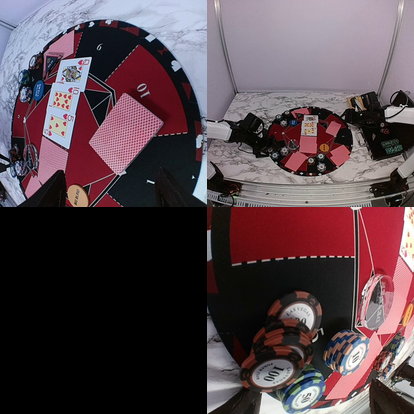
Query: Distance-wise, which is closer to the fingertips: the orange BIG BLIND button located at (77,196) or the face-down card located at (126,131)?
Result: face-down card
